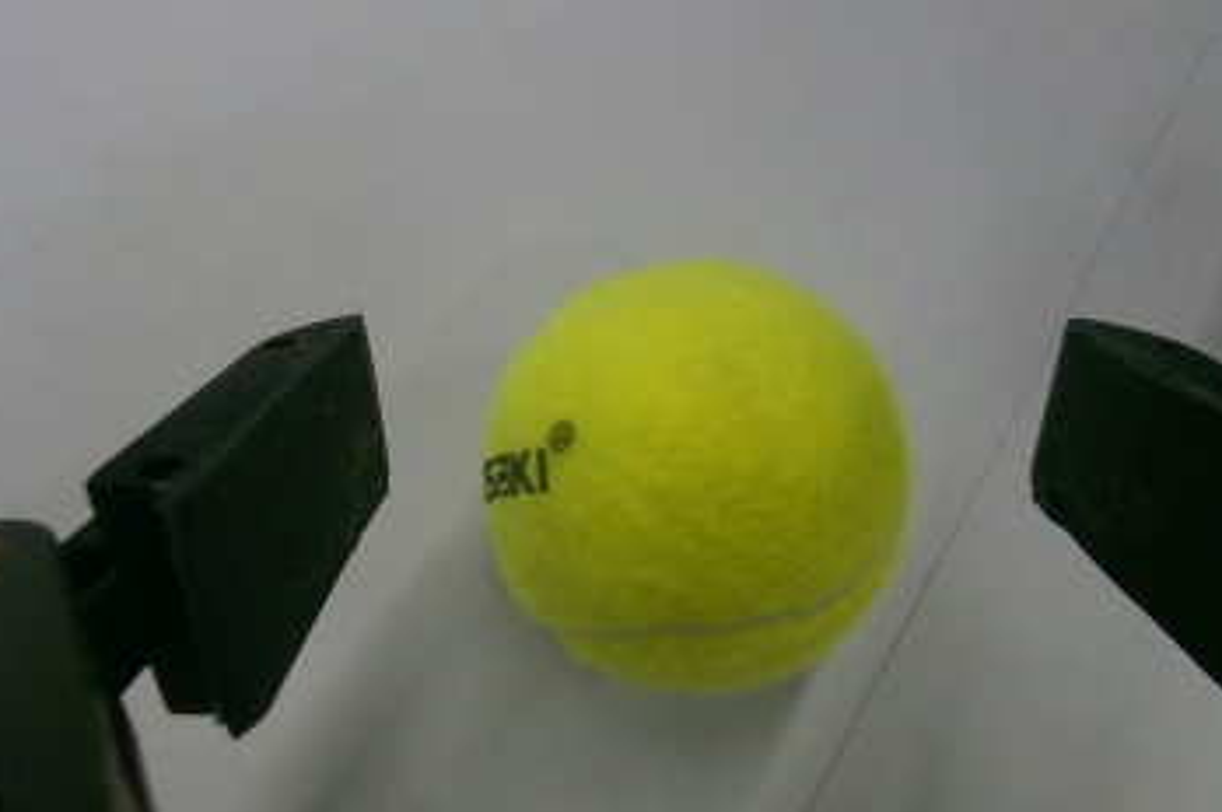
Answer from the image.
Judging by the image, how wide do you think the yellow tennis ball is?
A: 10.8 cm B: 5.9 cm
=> B
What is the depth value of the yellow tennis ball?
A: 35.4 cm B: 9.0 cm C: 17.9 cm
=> B
